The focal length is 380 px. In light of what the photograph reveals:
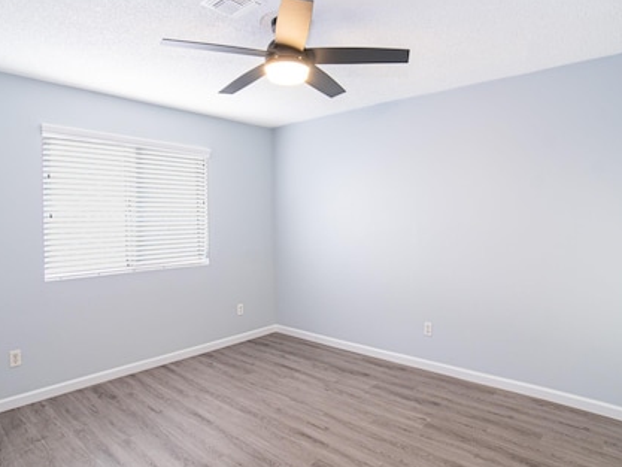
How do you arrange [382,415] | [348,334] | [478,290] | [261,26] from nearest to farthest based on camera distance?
[261,26]
[382,415]
[478,290]
[348,334]

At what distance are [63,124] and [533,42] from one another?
3.64m

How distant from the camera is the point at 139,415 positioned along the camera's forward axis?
2.83m

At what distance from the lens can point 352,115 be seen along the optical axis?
416 cm

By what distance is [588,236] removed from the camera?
2.87 meters

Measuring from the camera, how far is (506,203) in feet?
10.6

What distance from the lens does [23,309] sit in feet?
9.74

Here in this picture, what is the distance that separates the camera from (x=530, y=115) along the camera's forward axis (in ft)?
10.1

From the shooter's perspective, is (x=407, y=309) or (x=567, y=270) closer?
(x=567, y=270)

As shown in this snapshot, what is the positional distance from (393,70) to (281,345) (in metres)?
3.13

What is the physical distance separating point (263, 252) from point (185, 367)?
1684mm

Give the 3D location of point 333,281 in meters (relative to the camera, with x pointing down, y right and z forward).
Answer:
(0.55, 0.25, 4.40)

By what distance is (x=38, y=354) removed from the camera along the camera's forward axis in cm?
305

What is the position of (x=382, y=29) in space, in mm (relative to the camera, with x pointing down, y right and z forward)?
(-1244, 433, 2308)

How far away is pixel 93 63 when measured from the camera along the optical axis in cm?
274

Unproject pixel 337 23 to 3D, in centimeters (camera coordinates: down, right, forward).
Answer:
(-124, 16, 223)

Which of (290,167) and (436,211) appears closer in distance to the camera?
(436,211)

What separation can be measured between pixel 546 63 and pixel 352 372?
3.05 metres

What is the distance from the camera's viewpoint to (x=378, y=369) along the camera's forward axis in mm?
3732

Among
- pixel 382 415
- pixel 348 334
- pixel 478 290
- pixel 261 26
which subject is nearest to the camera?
pixel 261 26

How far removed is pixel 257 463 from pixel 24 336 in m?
2.15

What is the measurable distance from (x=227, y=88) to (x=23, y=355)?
2630mm
